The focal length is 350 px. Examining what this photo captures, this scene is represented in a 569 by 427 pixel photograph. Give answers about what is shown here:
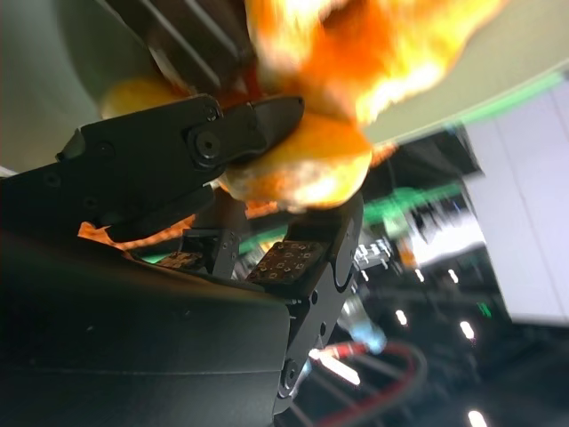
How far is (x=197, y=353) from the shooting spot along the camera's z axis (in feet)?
0.216

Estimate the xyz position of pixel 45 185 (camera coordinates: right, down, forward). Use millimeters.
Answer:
(-44, -5, 62)

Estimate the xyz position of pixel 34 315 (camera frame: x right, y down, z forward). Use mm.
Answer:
(-35, 14, 47)

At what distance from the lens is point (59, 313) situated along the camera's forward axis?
0.049 metres

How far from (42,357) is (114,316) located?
1.0 cm

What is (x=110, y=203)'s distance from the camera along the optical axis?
70 millimetres

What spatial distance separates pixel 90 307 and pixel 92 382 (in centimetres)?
1.2

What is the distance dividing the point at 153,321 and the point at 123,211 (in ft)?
0.085

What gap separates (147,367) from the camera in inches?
2.29

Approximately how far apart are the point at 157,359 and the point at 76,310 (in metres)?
0.017

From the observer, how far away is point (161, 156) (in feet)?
0.250

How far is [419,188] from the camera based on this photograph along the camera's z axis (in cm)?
131.8

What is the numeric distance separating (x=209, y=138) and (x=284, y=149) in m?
0.035

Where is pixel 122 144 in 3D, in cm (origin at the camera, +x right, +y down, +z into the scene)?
(-3.4, -1.4, 7.0)

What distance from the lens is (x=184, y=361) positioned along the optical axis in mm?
64

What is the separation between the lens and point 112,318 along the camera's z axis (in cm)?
5.4

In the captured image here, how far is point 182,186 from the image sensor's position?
0.264 ft
